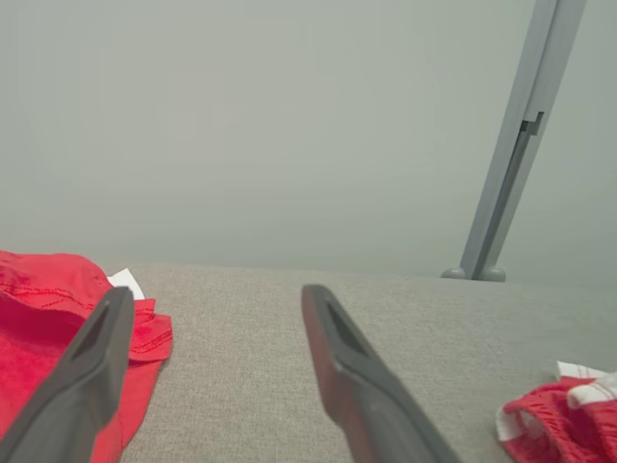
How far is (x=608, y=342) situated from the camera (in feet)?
1.266

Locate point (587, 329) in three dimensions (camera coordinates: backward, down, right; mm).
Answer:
(-405, 86, 239)

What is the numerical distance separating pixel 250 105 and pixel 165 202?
0.216 meters

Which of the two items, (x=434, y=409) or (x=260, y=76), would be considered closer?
(x=434, y=409)

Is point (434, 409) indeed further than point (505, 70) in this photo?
No

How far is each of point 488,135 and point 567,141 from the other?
0.125m

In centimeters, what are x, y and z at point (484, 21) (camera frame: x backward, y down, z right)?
(-65.5, -28.7, 23.7)

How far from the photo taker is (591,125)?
731mm

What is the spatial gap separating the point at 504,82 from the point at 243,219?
0.439 m

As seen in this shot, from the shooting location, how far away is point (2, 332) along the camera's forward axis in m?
0.212

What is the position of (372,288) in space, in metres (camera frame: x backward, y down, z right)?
(-0.445, 0.059, 0.063)

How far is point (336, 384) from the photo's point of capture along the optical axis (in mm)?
81

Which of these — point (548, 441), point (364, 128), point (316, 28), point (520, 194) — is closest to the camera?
point (548, 441)

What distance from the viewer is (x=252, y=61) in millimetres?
646

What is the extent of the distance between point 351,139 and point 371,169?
0.200 feet

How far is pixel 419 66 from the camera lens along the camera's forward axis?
672 millimetres

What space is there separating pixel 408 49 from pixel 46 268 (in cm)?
57.0

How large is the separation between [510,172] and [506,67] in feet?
0.541

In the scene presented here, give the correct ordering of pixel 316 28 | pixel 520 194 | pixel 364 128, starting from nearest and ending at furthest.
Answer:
pixel 316 28
pixel 364 128
pixel 520 194

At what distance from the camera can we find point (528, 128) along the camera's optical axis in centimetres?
73.1

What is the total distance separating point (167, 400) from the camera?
26.0cm

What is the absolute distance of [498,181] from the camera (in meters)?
0.755

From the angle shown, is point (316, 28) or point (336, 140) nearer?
point (316, 28)
